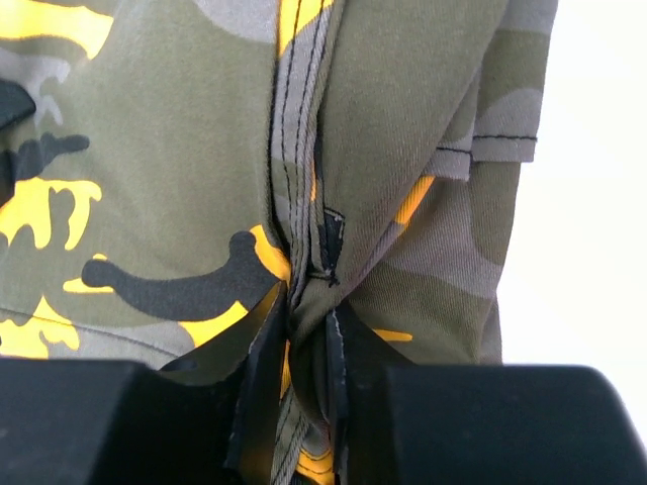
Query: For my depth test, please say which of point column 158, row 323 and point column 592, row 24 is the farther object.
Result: Point column 158, row 323
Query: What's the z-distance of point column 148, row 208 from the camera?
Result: 152 millimetres
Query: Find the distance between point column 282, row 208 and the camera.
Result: 129 millimetres
